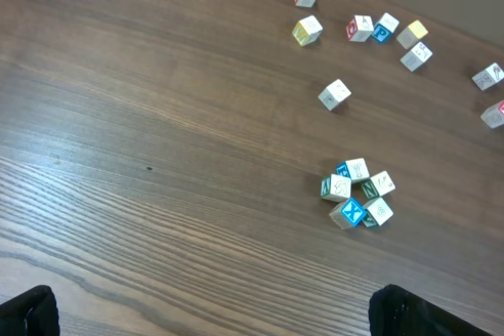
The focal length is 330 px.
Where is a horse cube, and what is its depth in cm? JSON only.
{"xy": [352, 169], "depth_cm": 46.6}
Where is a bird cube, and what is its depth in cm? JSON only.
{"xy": [308, 29], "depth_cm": 52.2}
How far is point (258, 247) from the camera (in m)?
0.44
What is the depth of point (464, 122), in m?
0.57
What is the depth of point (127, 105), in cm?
46.3
